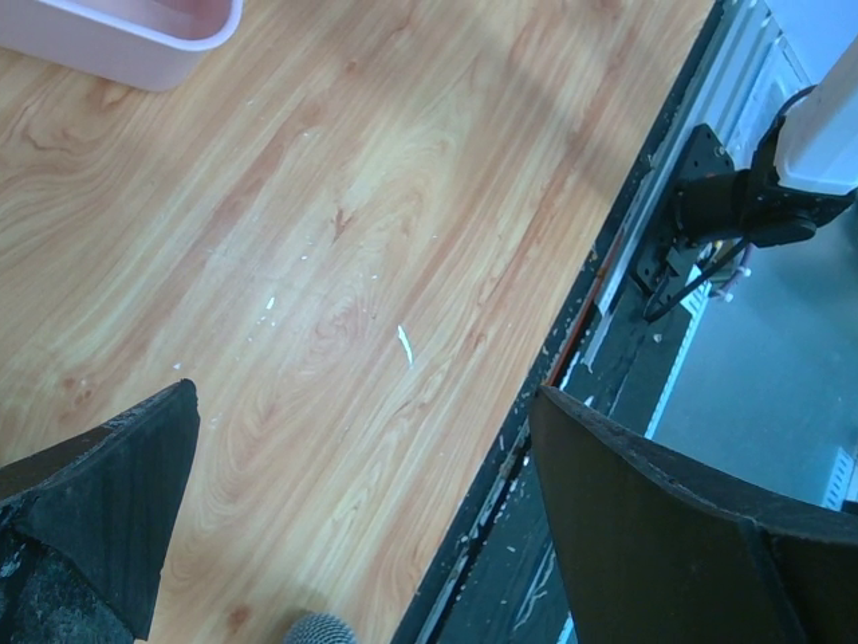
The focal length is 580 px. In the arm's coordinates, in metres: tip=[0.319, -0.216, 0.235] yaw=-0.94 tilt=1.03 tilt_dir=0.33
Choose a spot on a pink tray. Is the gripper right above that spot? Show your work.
Pink tray: at (134, 40)
Going straight down, the gripper lands at: (197, 375)
Offset right in the image: about -0.048 m
Offset up in the image: about 0.163 m
Image right, in the arm's axes = (cos(yaw), sin(yaw)) = (cos(-0.94), sin(-0.94)) = (0.590, -0.808)
Image up, in the arm's axes = (-sin(yaw), cos(yaw)) = (0.808, 0.590)
Move = offset right * image right + offset up * image up = -0.048 * (0.590, -0.808) + 0.163 * (0.808, 0.590) = (0.103, 0.135) m
Goal = tip + move = (0.319, -0.216) + (0.103, 0.135) = (0.422, -0.081) m
Length of the move = sqrt(0.103^2 + 0.135^2) = 0.170 m
Lined up (within 0.02 m)? 0.170 >= 0.02, so no
